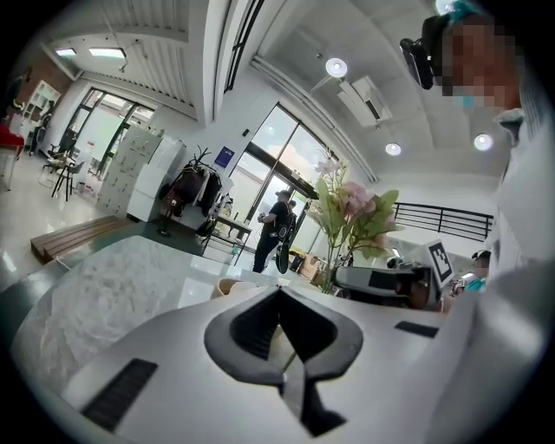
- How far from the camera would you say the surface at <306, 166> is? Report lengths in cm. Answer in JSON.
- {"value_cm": 407.9}
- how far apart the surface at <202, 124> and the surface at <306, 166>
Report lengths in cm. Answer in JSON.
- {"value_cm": 322.2}
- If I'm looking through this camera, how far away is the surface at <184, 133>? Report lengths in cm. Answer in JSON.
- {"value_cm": 227.4}
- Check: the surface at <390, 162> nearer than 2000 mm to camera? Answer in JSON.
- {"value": false}
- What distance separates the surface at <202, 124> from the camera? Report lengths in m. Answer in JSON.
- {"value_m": 2.364}
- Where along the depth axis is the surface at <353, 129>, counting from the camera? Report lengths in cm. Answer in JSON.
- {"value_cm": 409.9}
